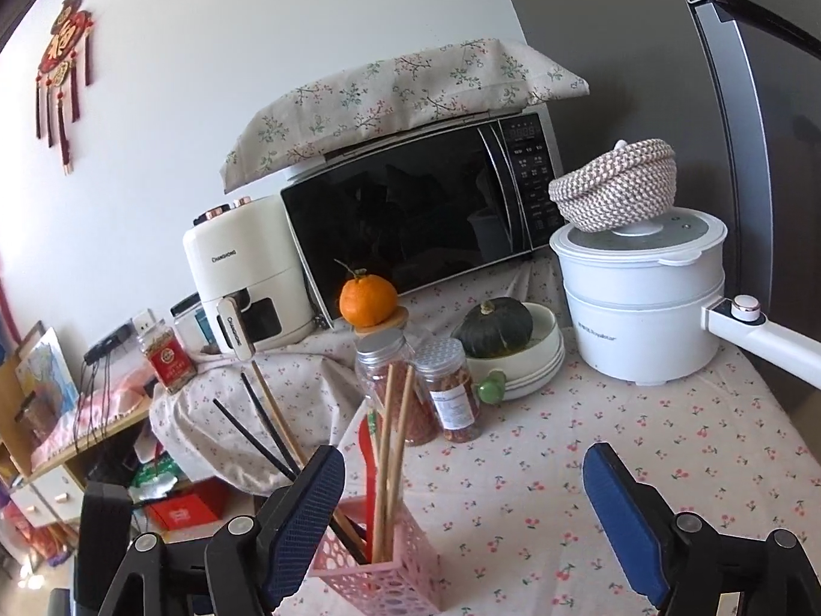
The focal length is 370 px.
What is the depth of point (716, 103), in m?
0.35
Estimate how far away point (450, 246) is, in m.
0.60
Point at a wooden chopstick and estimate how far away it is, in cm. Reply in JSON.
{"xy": [378, 545], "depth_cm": 24.4}
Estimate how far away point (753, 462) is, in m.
0.28
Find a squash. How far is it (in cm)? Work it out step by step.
Position in the image: (498, 328)
Opposite edges: (483, 302), (503, 356)
Span in the image = √((503 - 483)² + (356 - 302)²) = 58 px
Physical span ≈ 7.6 cm
Distance = focal length × physical span / span in the image = 370 × 7.6 / 58 = 48.5 cm
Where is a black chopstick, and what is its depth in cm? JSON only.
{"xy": [284, 469], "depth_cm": 27.0}
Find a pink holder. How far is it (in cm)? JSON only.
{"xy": [401, 586], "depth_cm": 23.5}
